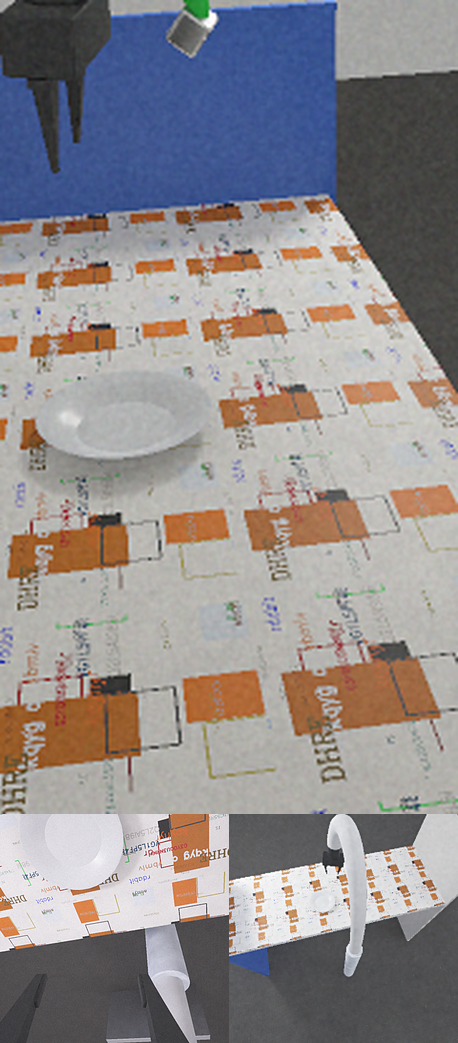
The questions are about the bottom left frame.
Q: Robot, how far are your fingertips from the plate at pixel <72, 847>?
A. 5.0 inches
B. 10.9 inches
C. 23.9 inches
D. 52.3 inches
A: B
